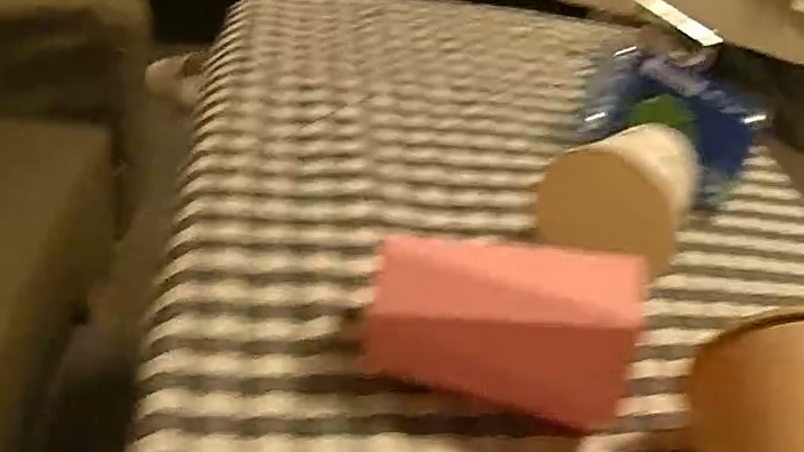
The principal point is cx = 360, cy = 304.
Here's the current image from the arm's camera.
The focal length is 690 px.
Question: With axes x forward, y right, z up, give the vector in inches that goes from the camera to the pink box-shaped cup.
Answer: 8.9, 2.6, -0.1

